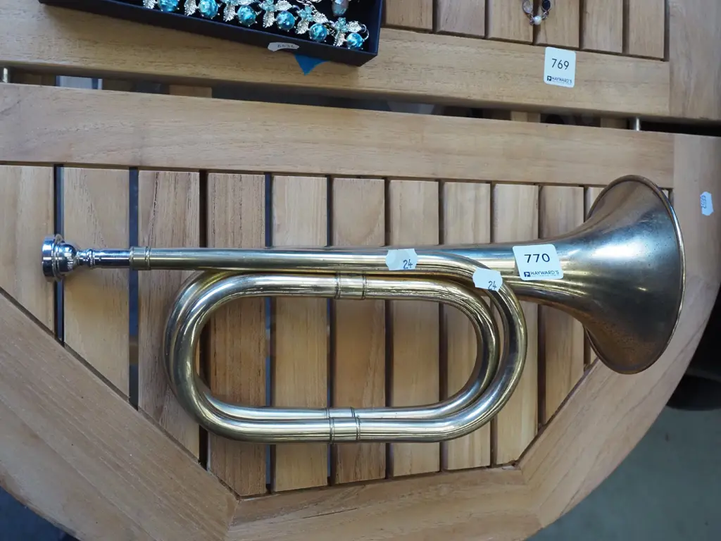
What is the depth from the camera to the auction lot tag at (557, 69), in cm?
69.1
